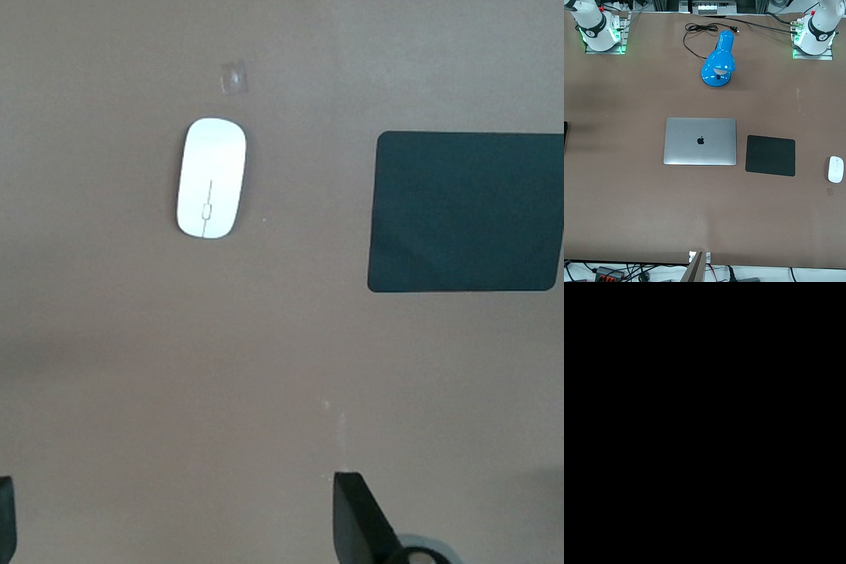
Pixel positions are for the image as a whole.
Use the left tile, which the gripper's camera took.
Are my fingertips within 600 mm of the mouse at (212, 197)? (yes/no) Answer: yes
